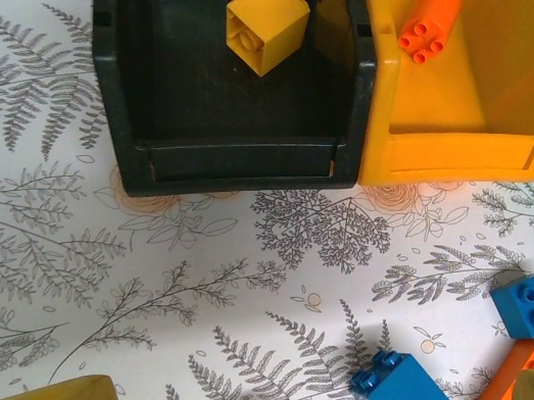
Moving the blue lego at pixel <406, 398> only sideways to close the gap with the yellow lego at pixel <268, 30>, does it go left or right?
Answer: left
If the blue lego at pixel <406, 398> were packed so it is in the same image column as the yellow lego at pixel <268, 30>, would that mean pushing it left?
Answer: yes
